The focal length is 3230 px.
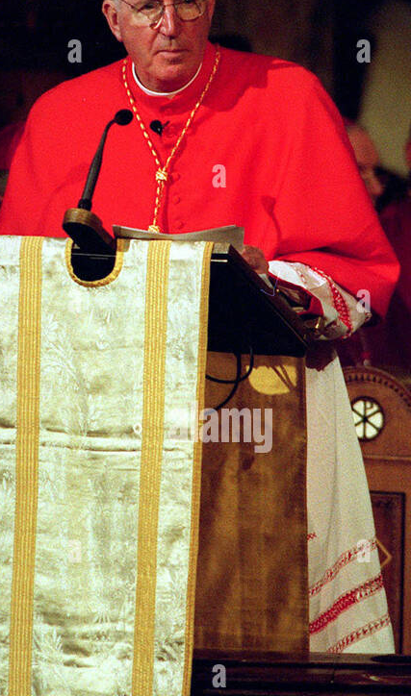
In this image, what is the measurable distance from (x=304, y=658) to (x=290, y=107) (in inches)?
64.7

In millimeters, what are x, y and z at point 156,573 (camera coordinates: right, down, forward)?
(-94, 432, 6168)

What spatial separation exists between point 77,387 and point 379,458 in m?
3.53

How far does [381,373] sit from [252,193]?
218cm

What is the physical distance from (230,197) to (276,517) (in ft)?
3.43

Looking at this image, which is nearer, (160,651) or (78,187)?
(160,651)

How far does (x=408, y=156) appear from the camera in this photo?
37.5ft

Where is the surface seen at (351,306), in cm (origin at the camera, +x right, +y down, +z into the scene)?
(32, -9, 717)

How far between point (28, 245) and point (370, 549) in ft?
5.25

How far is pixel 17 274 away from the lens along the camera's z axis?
20.7 ft

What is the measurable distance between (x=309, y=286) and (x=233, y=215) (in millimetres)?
699

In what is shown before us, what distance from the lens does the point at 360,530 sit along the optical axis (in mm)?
7601

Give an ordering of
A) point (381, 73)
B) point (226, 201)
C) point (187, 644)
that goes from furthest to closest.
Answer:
point (381, 73) → point (226, 201) → point (187, 644)

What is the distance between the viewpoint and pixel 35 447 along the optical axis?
20.6ft

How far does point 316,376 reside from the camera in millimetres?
7455

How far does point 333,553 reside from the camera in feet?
24.7

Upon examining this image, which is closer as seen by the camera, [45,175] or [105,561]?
[105,561]

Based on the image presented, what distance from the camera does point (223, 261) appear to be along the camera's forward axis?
6.03m

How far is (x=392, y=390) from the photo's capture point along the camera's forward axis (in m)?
9.77

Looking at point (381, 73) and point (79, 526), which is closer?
point (79, 526)

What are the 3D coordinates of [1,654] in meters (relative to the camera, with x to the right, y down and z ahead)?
(-0.40, 0.60, 6.28)

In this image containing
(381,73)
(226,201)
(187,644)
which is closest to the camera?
(187,644)

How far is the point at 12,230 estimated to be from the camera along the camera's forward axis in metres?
7.68
